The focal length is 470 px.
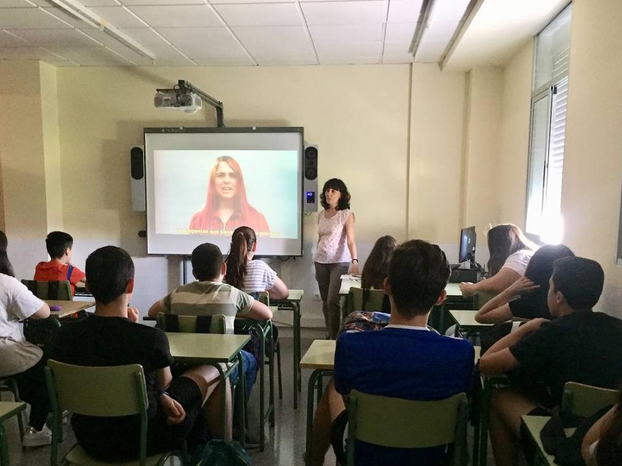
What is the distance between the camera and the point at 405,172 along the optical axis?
200 inches

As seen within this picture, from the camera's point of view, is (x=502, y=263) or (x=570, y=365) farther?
(x=502, y=263)

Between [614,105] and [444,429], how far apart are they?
79.5 inches

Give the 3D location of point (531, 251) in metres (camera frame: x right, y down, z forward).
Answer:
(1.42, 0.12, 3.10)

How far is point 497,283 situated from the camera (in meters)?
3.00

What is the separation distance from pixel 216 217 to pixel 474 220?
2.72 meters

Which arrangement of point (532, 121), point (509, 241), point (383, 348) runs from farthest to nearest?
point (532, 121)
point (509, 241)
point (383, 348)

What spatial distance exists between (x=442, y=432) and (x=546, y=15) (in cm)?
320

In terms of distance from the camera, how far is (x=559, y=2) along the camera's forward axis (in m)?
3.18

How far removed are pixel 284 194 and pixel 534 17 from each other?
8.96ft

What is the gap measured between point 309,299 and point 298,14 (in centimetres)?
288

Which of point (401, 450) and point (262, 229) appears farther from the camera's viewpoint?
point (262, 229)

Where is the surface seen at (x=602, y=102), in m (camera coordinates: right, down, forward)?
(1.60, -0.72, 2.65)

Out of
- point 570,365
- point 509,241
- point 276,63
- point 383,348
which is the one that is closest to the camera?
point 383,348

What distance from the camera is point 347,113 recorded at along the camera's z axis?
5043 mm

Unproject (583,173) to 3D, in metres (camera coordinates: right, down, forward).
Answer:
(1.62, -0.36, 2.86)

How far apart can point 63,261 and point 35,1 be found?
1896mm

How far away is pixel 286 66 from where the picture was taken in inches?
198

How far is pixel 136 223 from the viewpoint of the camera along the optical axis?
5.27 meters

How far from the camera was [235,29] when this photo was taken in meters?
3.95

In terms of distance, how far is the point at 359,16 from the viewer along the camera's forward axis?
12.1 ft

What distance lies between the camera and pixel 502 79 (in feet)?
15.6
